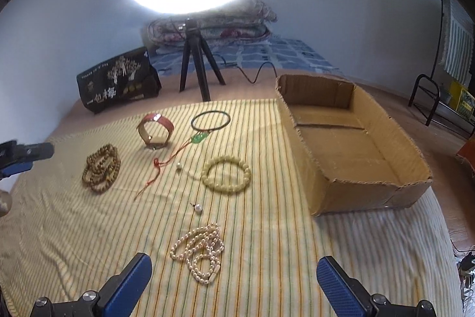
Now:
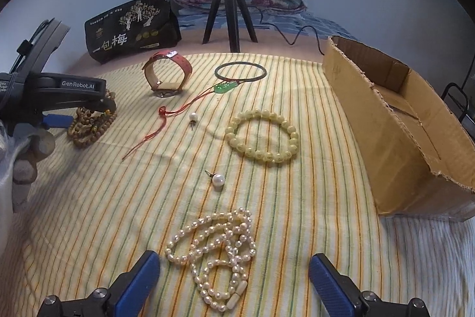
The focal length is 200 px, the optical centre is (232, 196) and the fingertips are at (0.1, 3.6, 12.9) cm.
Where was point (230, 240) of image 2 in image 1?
[208, 242]
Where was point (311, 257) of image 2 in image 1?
[260, 248]
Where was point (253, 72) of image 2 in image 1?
[220, 120]
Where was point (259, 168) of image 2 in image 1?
[224, 196]
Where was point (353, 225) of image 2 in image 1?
[290, 224]
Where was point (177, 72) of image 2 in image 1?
[162, 129]
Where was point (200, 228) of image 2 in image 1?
[189, 237]
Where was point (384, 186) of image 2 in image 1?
[310, 195]
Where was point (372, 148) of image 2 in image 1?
[301, 170]
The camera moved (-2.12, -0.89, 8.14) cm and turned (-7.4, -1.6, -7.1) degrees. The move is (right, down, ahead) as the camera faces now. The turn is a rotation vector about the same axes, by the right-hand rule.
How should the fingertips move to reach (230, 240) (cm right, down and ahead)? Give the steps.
In image 1: (208, 242)
Lens distortion: small
Corrected for the turn = (208, 242) rotated by (7.4, 1.6, 7.1) degrees = (210, 213)
Parallax in y = 213 − 240 = -27 px
Pixels from centre = 213 − 196 = 17 px
Depth = (focal length × move down − pixels from centre × move ahead) ÷ parallax = (200 × (-0.89) − 17 × 8.14) ÷ (-27) = (-178 − 138.38) ÷ (-27) = -316.38 ÷ (-27) = 11.7 cm
Right of the camera = (x − centre x) × depth ÷ focal length = (230 − 232) × 11.7 ÷ 200 = -0.1 cm
Down from the camera = (y − centre y) × depth ÷ focal length = (240 − 196) × 11.7 ÷ 200 = 2.6 cm
Offset = (right, down, depth) − fingertips = (-0.1, 2.6, 11.7) − (0.1, 3.6, 12.9) = (-0.2, -1.0, -1.2) cm
Between the fingers? maybe
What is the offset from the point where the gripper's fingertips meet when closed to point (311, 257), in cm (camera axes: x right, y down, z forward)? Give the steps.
In image 1: (260, 248)
Lens distortion: too large to triangulate
Depth by eye ≈ 11.2 cm
Right of the camera ≈ 4.9 cm
Down from the camera ≈ 3.7 cm
Offset = (right, down, depth) − fingertips = (4.9, 3.7, 11.2) − (0.1, 3.6, 12.9) = (4.8, 0.1, -1.7) cm
Between the fingers? maybe
